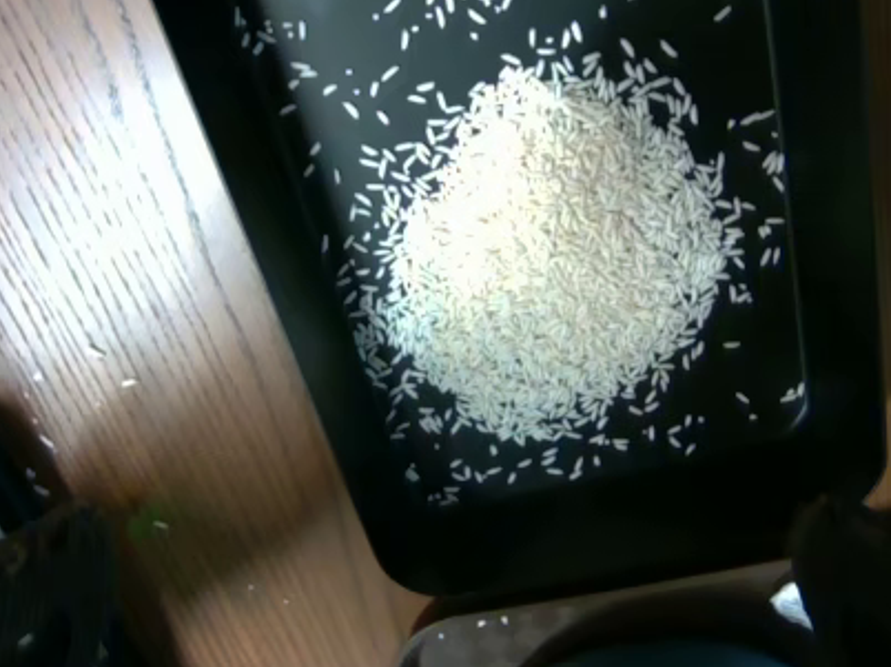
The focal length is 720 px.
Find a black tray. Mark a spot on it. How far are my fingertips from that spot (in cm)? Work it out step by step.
Where the fingertips would meet: pixel (440, 538), depth ≈ 9.5 cm
Black tray: pixel (668, 512), depth ≈ 29.7 cm
Forward = object depth - fingertip depth = 29.7 - 9.5 = 20.2 cm
Right of the fingertips ≈ 9.2 cm
Down from the fingertips ≈ 6.1 cm
Straight-line distance = √(forward² + right² + down²) = √(20.2² + 9.2² + 6.1²) = 23.0 cm
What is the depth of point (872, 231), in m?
0.248
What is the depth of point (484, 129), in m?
0.245
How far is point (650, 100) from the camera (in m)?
0.240
